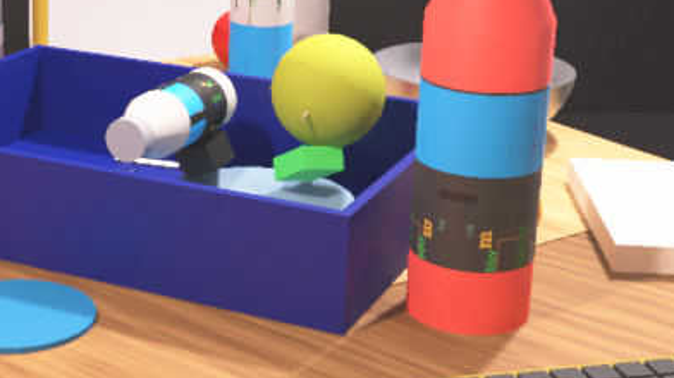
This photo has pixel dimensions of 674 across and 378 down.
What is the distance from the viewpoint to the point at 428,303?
2.791 feet

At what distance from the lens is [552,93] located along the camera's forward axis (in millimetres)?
1165

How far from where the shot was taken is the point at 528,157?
819 millimetres

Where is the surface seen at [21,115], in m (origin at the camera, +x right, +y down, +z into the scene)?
(-0.262, -0.060, 1.141)

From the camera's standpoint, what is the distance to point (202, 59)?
1442 millimetres

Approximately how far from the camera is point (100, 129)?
45.45 inches

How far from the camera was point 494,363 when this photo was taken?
0.812 metres

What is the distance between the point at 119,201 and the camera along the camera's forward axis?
0.863 metres

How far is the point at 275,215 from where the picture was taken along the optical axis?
825mm

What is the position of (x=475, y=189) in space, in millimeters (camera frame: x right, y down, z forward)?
(80, 0, 816)

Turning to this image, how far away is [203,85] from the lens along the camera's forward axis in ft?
3.253
